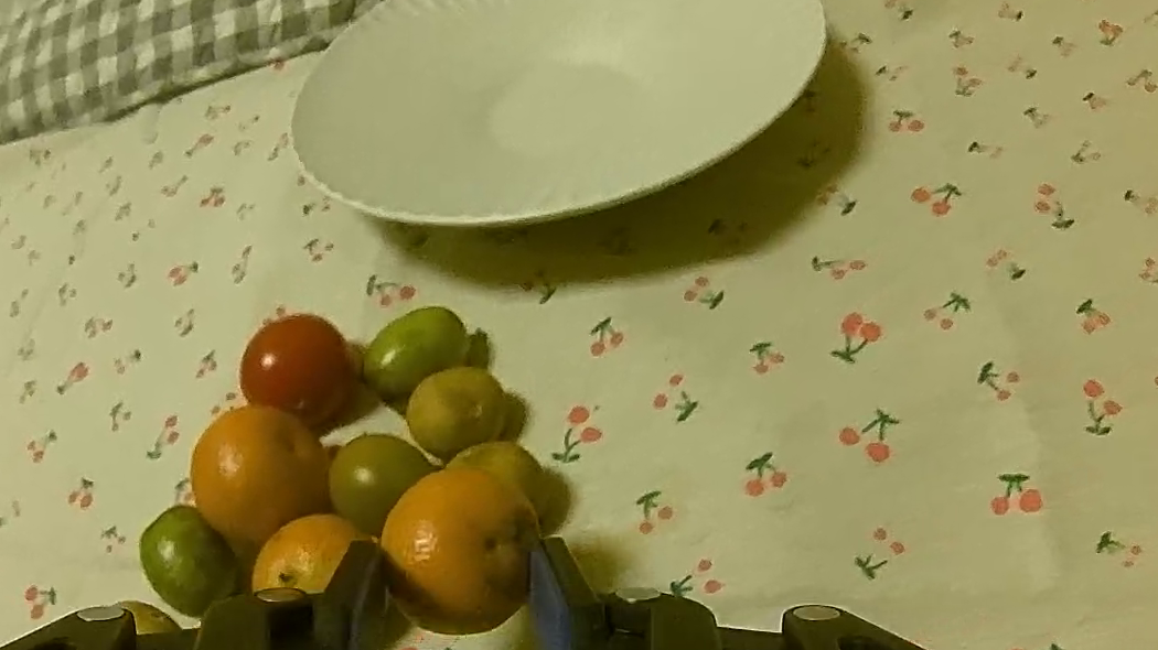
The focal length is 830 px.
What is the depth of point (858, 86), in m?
0.28
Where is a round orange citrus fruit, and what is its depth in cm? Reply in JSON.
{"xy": [458, 560], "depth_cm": 13.5}
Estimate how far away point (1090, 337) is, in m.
0.19
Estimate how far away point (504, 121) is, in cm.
33.1
